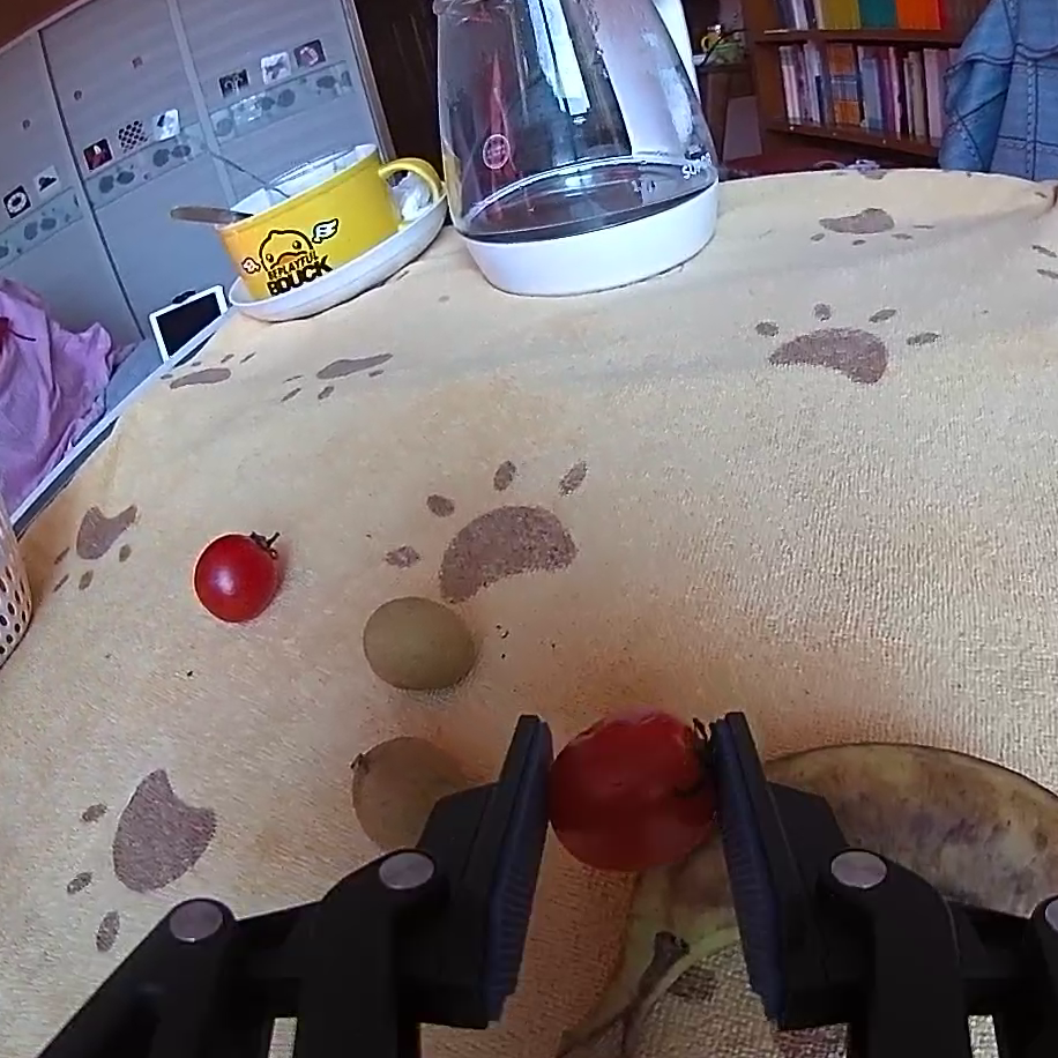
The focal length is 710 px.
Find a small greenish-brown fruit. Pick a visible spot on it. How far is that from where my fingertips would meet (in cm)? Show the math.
Where the fingertips would meet: pixel (637, 749), depth: about 12.9 cm
Small greenish-brown fruit: pixel (416, 645), depth: about 17.2 cm
Ahead = object depth - fingertip depth = 17.2 - 12.9 = 4.3 cm
Right of the fingertips: about -5.5 cm
Down from the fingertips: about -1.3 cm
Distance = sqrt(ahead^2 + right^2 + down^2) = sqrt(4.3^2 + (-5.5)^2 + (-1.3)^2) = 7.1 cm
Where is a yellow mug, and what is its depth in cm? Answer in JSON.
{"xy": [338, 211], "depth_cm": 40.4}
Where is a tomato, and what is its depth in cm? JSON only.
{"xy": [627, 790], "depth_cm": 10.8}
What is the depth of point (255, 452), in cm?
29.4
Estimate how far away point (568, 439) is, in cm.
25.3
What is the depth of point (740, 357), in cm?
26.7
